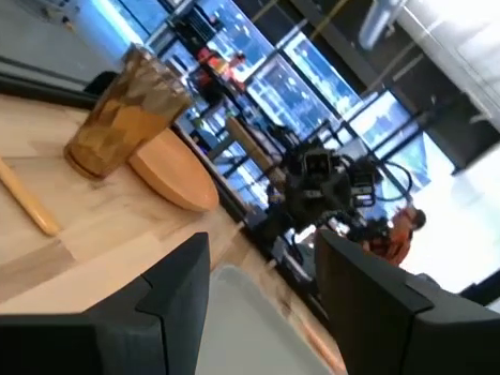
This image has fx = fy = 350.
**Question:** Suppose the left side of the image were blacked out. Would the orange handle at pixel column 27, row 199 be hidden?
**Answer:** Yes.

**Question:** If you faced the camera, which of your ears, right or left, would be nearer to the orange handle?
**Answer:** Right.

